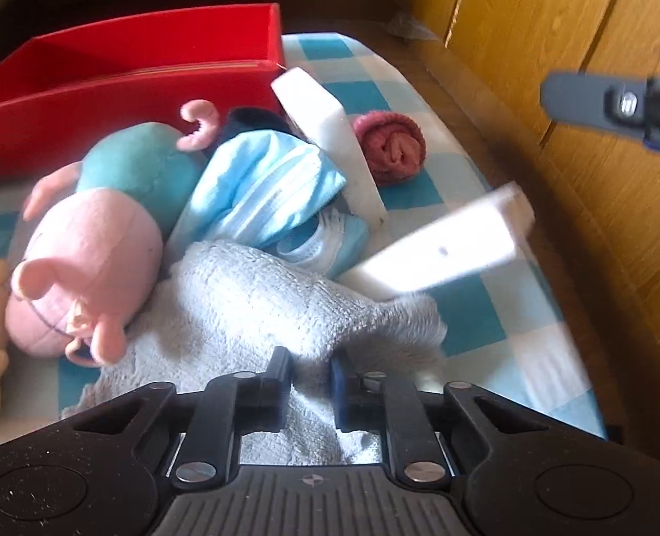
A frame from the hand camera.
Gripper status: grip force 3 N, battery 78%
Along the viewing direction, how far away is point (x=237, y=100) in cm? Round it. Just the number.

22

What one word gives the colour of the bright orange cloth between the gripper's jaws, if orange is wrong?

Grey

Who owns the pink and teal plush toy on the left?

The photo can't show who owns the plush toy.

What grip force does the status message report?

3 N

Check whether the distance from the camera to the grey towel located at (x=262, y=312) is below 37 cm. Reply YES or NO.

YES

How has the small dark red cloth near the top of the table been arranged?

Rolled up

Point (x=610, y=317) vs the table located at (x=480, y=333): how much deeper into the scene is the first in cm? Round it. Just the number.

28

